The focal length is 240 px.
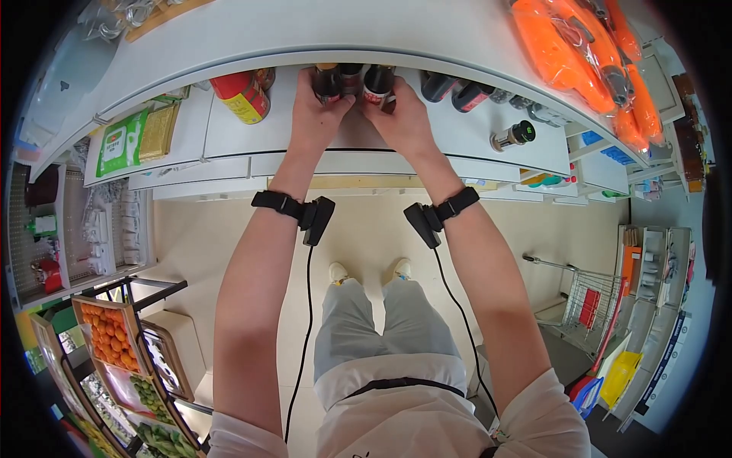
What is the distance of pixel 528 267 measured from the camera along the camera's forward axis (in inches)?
56.07

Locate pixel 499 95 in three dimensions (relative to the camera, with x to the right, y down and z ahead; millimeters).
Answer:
(295, -285, 391)

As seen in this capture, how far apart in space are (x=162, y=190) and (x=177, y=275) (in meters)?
0.776

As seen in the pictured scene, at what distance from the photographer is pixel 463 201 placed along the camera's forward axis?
0.296 metres

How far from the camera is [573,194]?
100.1 cm

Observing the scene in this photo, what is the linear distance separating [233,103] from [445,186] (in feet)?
1.104

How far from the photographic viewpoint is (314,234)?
0.321 metres

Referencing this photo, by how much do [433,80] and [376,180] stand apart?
0.467 metres

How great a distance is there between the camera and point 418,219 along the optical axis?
336 millimetres

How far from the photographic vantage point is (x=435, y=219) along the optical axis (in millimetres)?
319

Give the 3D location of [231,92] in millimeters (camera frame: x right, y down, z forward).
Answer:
(-194, -197, 262)

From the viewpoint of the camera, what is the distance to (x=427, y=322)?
63.4 centimetres

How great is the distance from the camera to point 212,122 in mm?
367

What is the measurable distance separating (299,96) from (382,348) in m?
0.564

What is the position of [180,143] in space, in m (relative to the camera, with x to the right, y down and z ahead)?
(-0.388, -0.175, 0.359)

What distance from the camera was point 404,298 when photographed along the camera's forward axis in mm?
803

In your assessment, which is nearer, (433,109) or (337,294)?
(433,109)

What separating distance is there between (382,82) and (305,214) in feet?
0.703

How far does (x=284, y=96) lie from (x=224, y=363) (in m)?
0.439
